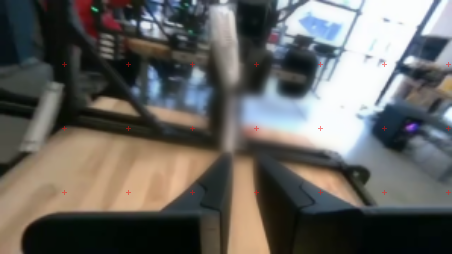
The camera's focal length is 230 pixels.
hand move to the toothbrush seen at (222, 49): 1.3 cm to the left, 4.8 cm up, 11.1 cm forward.
